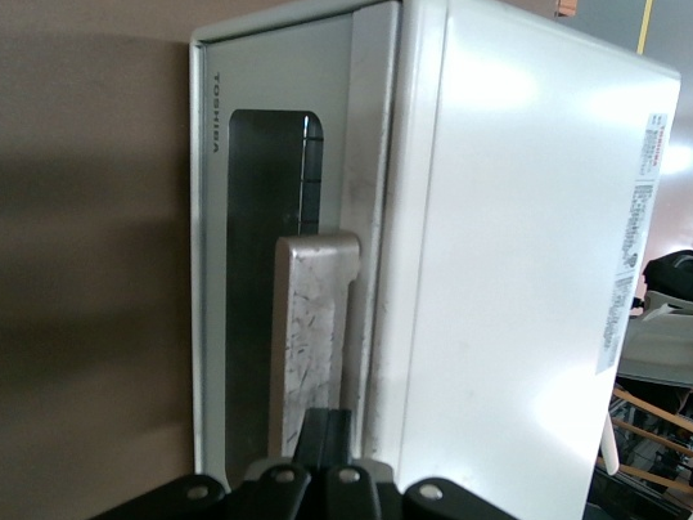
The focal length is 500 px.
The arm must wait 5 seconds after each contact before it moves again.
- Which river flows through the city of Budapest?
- The Danube flows through Budapest.
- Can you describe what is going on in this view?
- A pale boxy appliance with a dark window fills most of the view, next to a plain brown surface. Black gripper parts reach in from the bottom edge, and some clutter can be seen at the far right.
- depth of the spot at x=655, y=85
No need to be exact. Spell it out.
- Twenty-four centimetres.
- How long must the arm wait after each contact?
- 5 seconds
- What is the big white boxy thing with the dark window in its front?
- It is a Toshiba kitchen oven, probably a microwave.
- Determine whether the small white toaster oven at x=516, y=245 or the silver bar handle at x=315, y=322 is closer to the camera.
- The silver bar handle.
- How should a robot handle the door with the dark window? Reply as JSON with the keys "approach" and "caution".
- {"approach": "Line up with the door, take hold of its handle and pull slowly along the way it swings", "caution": "Avoid pressing on the window, and stop if the door resists or the whole unit starts to move"}
